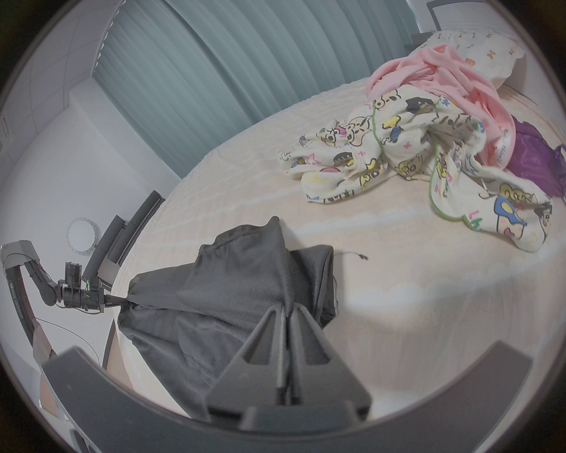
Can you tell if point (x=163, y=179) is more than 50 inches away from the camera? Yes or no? yes
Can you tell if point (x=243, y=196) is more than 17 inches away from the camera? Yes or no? no
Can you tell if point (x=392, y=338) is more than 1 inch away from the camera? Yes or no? yes
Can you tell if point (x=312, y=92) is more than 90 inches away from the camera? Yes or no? no
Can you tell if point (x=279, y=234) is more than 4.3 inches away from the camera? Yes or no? yes
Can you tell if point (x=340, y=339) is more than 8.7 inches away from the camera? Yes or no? no
